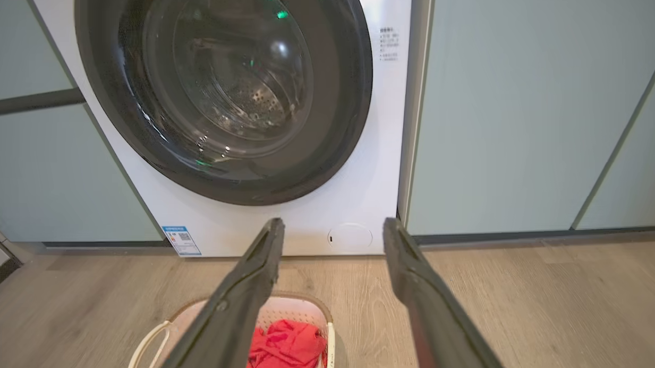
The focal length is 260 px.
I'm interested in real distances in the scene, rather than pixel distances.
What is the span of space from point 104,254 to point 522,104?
120.3 centimetres

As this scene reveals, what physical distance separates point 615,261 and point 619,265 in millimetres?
13

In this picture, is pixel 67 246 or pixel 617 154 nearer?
pixel 617 154

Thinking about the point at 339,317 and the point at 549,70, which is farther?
the point at 339,317

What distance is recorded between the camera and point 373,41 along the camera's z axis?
1.358 ft

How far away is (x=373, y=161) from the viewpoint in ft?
1.756

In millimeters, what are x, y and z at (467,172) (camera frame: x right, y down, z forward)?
(302, -25, 561)

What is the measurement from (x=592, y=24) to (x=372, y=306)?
677mm

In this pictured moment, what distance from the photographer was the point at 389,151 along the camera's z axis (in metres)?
0.524

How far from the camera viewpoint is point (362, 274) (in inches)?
26.73

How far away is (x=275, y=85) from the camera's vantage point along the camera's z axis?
47.4 cm

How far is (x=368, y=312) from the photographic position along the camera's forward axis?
59.7 centimetres

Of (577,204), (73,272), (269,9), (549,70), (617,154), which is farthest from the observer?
(73,272)

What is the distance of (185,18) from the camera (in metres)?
0.416

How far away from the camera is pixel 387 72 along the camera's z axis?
44.0 cm

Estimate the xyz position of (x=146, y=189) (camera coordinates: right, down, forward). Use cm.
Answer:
(-42.1, 1.2, 60.6)

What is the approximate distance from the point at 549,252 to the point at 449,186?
1.290 ft

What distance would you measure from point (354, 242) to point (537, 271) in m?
0.472

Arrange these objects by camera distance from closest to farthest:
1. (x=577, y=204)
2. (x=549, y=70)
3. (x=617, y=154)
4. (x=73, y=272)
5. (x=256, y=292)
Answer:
(x=256, y=292) < (x=549, y=70) < (x=617, y=154) < (x=577, y=204) < (x=73, y=272)

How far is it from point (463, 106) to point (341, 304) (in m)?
0.501

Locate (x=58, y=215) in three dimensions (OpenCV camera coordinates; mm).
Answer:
(-735, 86, 694)

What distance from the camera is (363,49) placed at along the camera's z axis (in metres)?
0.390
